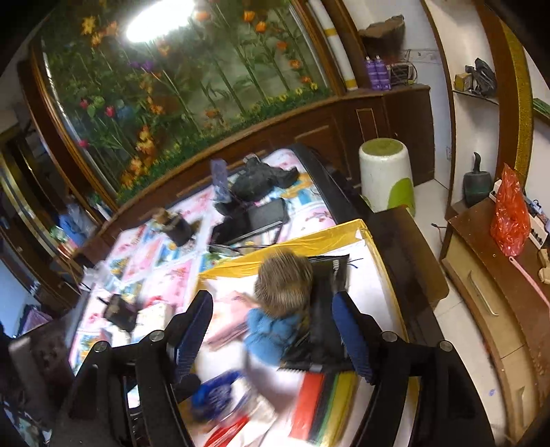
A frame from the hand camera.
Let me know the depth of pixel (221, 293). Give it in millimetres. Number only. 295
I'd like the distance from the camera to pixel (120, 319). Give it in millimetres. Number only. 304
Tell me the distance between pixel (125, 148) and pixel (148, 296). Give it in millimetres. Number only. 1313
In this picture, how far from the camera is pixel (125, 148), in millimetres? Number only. 1135
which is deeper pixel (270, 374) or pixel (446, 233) pixel (446, 233)
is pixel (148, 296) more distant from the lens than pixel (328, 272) Yes
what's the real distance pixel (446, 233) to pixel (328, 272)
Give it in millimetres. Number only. 848
